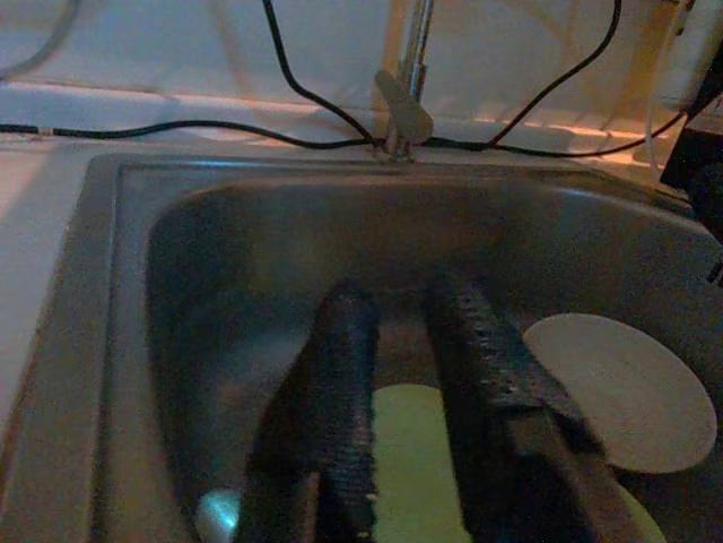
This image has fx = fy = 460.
The depth of the white round plate near <623, 391> is 0.431 m.
The depth of point <319, 212> is 0.381 m.
The depth of point <686, 348> is 0.433 m.
